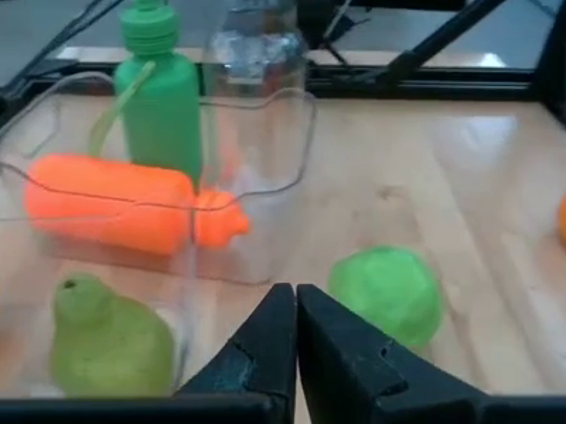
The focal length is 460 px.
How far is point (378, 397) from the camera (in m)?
0.06
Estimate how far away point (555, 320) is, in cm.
36.0
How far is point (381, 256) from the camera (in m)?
0.31
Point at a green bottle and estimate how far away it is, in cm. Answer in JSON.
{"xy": [160, 113], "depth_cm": 38.8}
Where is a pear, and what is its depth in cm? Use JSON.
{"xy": [113, 342], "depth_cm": 27.4}
